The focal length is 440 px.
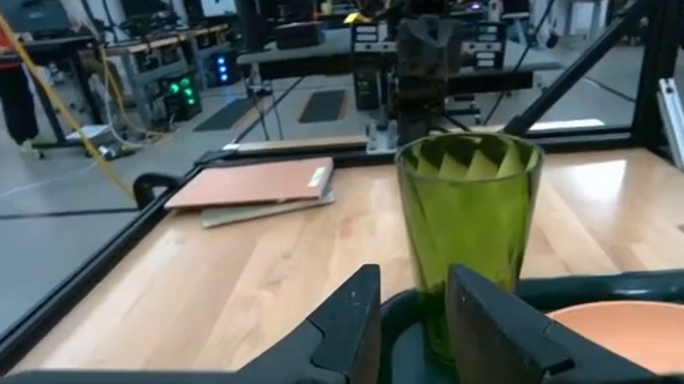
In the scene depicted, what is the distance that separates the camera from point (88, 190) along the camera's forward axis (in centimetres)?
325.6

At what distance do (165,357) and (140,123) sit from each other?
4.54 metres

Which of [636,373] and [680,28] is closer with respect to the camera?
[636,373]

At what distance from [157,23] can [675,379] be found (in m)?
5.33

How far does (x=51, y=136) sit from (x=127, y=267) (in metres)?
4.61

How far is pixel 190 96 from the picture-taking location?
477.6cm

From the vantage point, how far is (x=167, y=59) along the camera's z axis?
4.75 meters

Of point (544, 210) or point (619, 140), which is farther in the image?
point (619, 140)

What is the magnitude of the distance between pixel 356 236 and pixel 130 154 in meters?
3.69

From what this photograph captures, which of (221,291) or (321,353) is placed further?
(221,291)

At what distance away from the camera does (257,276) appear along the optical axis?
1.528 ft

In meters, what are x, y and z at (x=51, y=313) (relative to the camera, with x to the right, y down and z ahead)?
(-0.280, 0.118, 0.434)

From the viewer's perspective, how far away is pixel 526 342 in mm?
63

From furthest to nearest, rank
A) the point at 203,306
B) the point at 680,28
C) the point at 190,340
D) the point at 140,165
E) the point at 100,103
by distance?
1. the point at 100,103
2. the point at 140,165
3. the point at 680,28
4. the point at 203,306
5. the point at 190,340

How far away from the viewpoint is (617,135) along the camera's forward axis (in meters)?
0.67

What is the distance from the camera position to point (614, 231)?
1.489 feet

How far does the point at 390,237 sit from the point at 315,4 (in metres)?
0.84

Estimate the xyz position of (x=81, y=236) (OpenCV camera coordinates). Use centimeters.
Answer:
(-148.4, 25.8, 257.9)

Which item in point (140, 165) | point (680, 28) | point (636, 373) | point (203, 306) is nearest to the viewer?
point (636, 373)

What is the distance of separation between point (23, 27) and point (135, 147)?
1222mm

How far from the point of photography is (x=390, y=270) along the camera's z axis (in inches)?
17.49

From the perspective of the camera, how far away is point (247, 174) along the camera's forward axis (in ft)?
2.31

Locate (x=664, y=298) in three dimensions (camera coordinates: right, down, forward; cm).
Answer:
(27.7, 9.1, 35.0)
